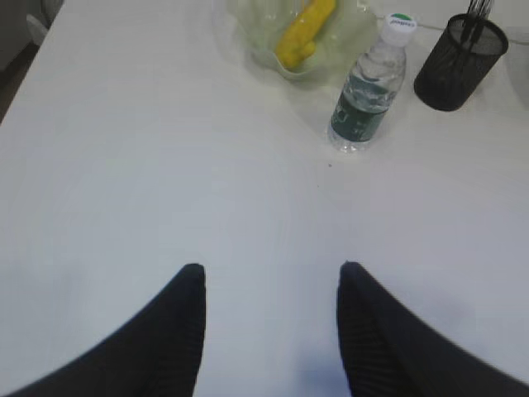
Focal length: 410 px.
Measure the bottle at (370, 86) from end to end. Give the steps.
Actual size: about 17.6 cm
Edges: (336, 147), (410, 17)
Size in the image = sqrt((410 - 336)^2 + (147 - 17)^2) = 150 px
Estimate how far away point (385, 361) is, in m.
0.079
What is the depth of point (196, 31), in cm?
61.1
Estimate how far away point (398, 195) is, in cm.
50.7
